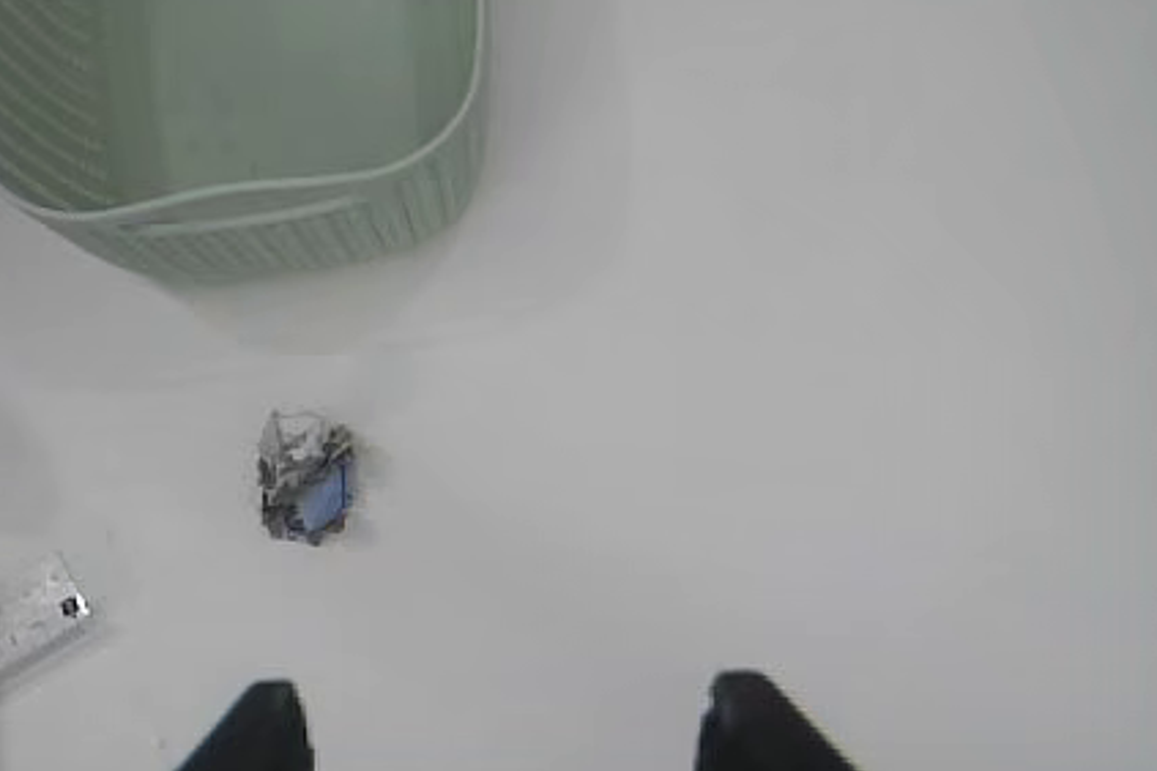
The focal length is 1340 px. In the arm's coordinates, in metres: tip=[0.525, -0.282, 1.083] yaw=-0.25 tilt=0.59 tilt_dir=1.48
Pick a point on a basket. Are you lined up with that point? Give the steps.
Basket: at (222, 28)
Where the gripper would land: (577, 662)
Offset right in the picture ≈ -0.125 m
Offset up in the picture ≈ 0.226 m
Picture right, in the arm's axes = (cos(yaw), sin(yaw)) = (cos(-0.25), sin(-0.25)) = (0.969, -0.247)
Picture up, in the arm's axes = (-sin(yaw), cos(yaw)) = (0.247, 0.969)
Move = offset right × picture right + offset up × picture up = -0.125 × (0.969, -0.247) + 0.226 × (0.247, 0.969) = (-0.065, 0.250) m
Goal = tip + move = (0.525, -0.282) + (-0.065, 0.250) = (0.460, -0.032) m
Length of the move = √((-0.065)² + 0.250²) = 0.258 m
Lined up (within 0.02 m)? 0.258 ≥ 0.02, so no
